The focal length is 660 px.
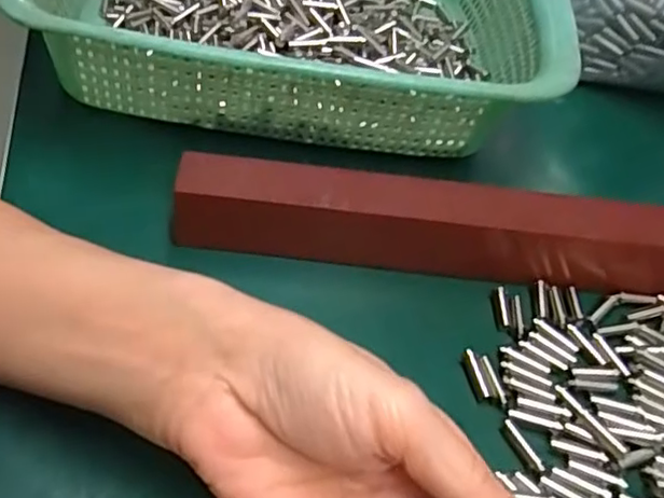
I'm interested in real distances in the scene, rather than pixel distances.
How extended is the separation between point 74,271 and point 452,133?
0.21m

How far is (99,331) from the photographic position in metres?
0.21

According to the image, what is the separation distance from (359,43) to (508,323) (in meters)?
0.17

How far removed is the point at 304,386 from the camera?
193mm

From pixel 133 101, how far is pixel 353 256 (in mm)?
141

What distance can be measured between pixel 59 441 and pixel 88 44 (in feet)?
0.58

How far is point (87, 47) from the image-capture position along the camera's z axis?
0.30 m

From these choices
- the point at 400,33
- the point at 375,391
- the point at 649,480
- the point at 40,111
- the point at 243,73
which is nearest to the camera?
the point at 375,391

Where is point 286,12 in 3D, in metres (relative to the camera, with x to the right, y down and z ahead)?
(-0.027, -0.138, 0.368)

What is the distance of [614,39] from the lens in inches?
16.46

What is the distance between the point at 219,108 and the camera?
33.3 cm

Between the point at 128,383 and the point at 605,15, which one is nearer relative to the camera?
the point at 128,383

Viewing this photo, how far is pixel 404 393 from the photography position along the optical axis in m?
0.20

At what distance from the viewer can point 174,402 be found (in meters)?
0.20

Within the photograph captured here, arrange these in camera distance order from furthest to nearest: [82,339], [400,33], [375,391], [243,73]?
[400,33] > [243,73] > [82,339] > [375,391]

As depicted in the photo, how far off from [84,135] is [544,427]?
26.5 centimetres

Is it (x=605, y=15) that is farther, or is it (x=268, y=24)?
(x=605, y=15)

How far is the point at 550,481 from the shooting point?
0.26m

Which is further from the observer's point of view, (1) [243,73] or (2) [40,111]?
(2) [40,111]

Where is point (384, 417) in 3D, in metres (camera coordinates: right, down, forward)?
(0.013, 0.045, 0.190)

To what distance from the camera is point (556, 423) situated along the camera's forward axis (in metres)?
0.28

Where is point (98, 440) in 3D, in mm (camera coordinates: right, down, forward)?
(-86, 69, 242)
